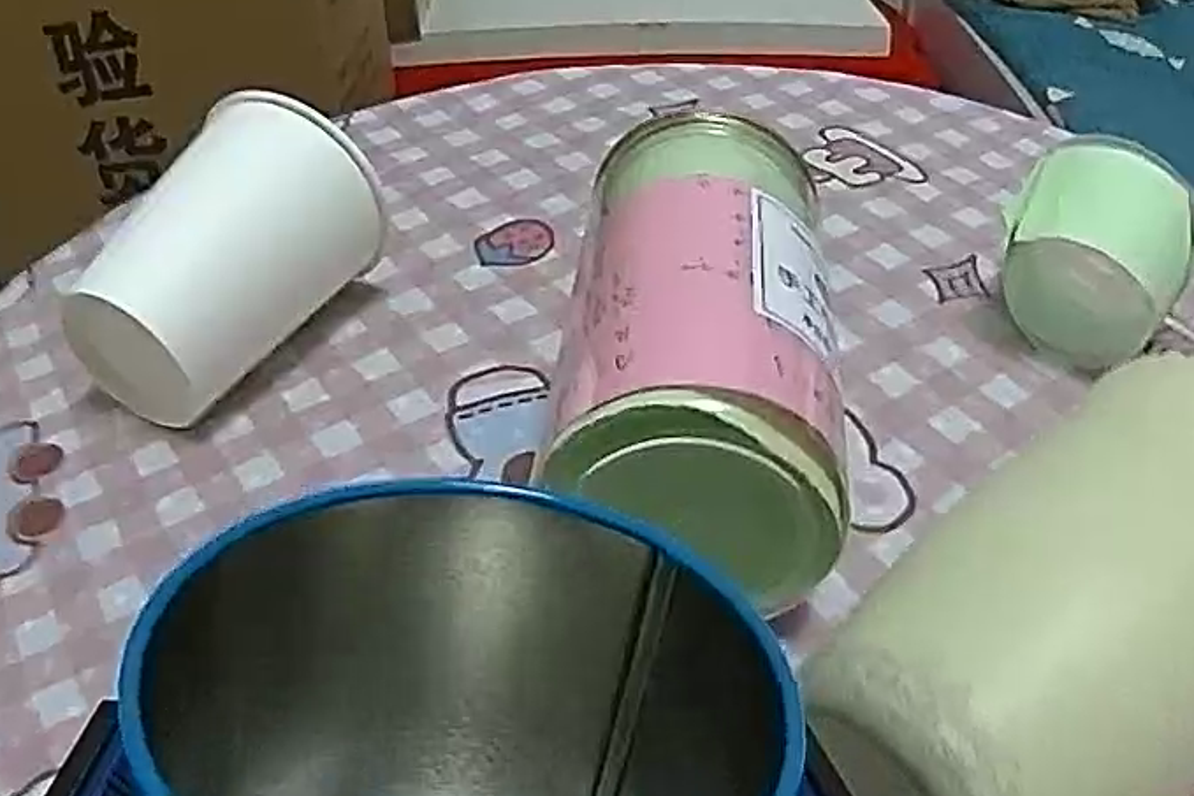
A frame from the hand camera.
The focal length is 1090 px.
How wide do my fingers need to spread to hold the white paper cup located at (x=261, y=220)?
2.3 inches wide.
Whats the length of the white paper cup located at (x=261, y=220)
It comes to about 4.1 inches.
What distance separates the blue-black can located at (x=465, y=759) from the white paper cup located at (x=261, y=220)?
It's about 7.9 inches.
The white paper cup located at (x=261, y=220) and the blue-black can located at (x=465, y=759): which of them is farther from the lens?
The white paper cup is deeper.
